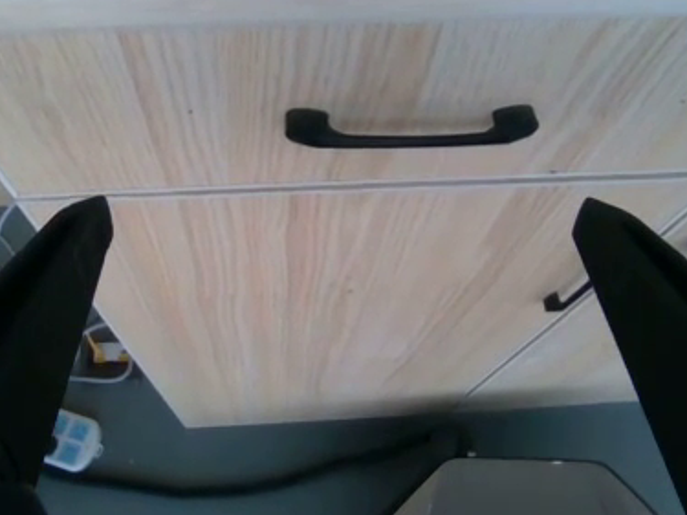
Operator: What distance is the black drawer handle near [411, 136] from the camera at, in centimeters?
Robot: It's 29.7cm away.
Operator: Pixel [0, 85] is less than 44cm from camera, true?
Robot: Yes
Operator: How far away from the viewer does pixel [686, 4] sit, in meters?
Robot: Roughly 0.260m.
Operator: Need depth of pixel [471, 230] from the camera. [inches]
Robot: I'd estimate 16.7in.
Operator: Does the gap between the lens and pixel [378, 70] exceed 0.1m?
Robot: Yes
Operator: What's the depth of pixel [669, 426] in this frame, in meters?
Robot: Roughly 0.107m from the viewpoint.
